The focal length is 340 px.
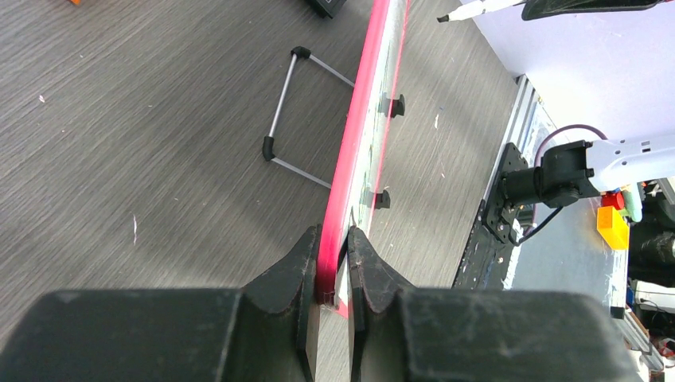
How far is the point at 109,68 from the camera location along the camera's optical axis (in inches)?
11.80

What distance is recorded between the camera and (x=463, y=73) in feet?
2.052

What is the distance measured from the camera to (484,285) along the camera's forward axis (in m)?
0.545

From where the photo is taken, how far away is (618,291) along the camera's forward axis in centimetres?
85.1

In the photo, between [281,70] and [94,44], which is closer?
[94,44]

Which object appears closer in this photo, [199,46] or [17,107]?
[17,107]

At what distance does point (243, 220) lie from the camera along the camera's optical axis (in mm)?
345

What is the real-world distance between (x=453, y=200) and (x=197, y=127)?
1.272 ft

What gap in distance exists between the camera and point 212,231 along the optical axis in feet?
1.069

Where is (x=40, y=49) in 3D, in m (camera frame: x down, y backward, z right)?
(-0.115, -0.273, -0.238)

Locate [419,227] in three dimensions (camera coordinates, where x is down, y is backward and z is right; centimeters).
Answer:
(4.8, -48.8, 11.8)

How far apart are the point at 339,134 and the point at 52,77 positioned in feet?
0.933

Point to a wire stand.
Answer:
(282, 97)

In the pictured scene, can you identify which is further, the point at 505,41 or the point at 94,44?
the point at 505,41

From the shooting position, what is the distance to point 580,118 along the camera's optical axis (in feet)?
2.593

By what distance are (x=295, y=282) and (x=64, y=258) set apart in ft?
0.867

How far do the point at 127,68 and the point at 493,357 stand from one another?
0.367 metres

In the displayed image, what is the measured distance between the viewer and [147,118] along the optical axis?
12.22 inches
